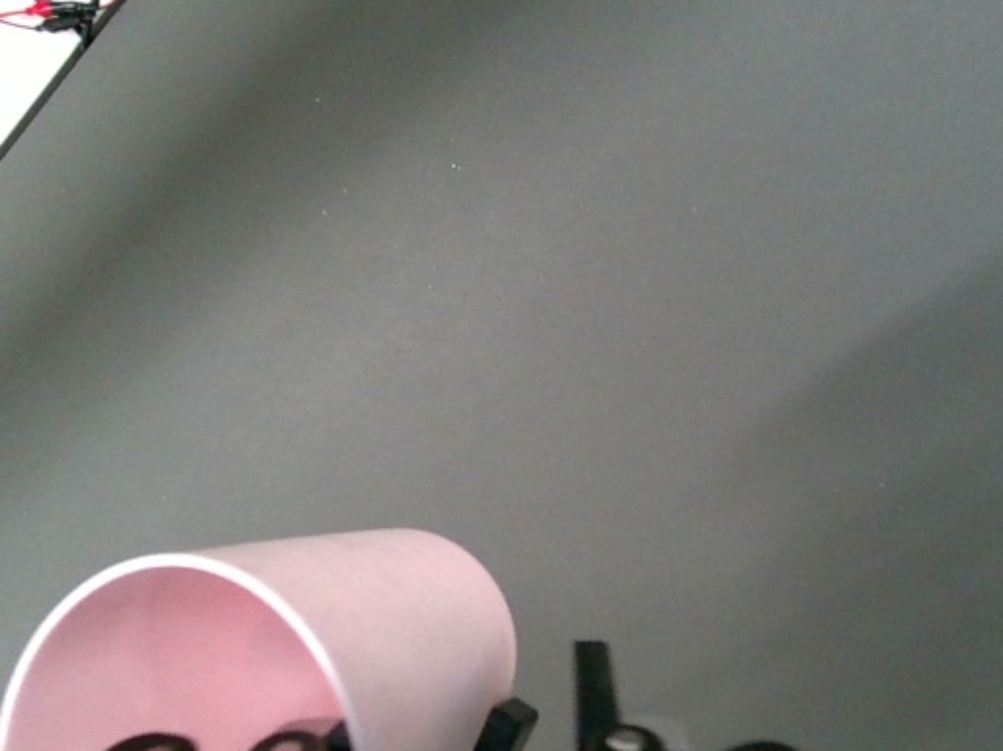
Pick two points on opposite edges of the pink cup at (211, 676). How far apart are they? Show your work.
True span ~ 8.8 cm
Endpoints: (30, 641), (477, 729)
Span in pixels = sqrt((477 - 30)**2 + (729 - 641)**2) = 456 px
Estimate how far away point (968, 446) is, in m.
0.471
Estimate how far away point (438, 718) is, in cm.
13.8
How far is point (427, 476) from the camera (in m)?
0.551
